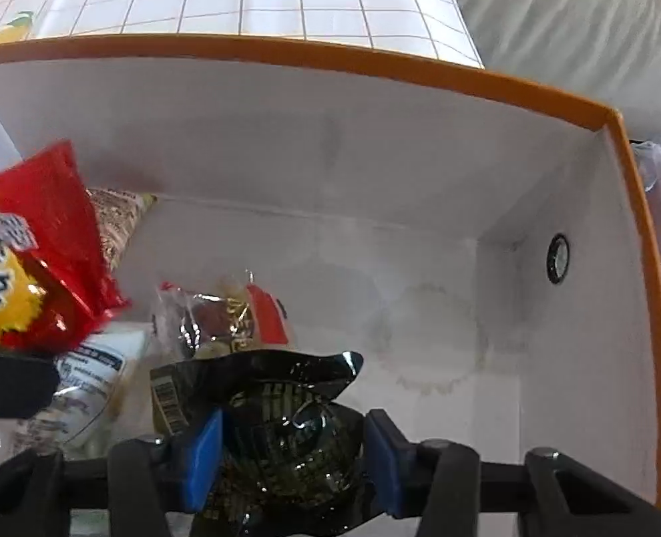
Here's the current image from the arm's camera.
[request] Is the separation between pixel [123, 151] and the camera under 50 cm? Yes or no?
[reply] Yes
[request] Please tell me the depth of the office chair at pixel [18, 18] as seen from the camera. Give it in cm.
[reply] Not in view
[request] Give the pixel coordinates of the box.
[reply] [637, 224]
[request] How far does the black crinkled packet at pixel [283, 432] lie from the point of view of this shot in cm?
[reply] 12.9
